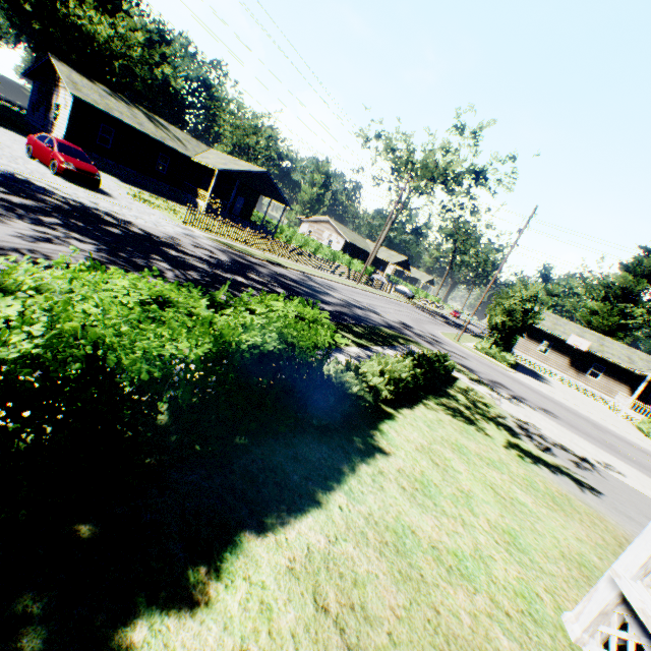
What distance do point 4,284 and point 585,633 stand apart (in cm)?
663

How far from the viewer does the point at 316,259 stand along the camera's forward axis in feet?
102

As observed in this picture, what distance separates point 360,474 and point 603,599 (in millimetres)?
3009

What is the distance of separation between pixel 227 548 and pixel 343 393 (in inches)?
124

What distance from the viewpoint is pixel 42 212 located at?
973cm

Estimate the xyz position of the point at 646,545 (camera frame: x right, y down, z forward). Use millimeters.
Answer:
(3495, 2398, 3545)

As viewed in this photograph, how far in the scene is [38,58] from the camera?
2854 inches

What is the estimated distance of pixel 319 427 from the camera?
5.58 m

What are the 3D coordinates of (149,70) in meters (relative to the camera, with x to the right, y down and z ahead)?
(-31.45, -45.40, 58.00)

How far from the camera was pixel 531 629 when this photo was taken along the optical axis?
366 cm

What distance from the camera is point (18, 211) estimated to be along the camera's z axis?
8891 mm

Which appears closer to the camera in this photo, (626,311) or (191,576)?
(191,576)

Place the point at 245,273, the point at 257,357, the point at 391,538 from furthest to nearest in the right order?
the point at 245,273, the point at 391,538, the point at 257,357

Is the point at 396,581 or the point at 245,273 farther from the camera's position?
the point at 245,273

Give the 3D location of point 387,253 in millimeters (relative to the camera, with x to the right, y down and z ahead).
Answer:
(12254, -14279, 64812)

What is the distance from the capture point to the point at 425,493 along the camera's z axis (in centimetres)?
517

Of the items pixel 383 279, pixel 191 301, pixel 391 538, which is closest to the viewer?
pixel 191 301

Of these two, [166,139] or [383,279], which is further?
[383,279]

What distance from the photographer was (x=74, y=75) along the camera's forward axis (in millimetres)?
26453

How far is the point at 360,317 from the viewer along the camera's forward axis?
17500 millimetres

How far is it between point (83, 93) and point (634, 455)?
42824 mm

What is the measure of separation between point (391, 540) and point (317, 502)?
3.25ft

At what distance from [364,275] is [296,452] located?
36325 mm
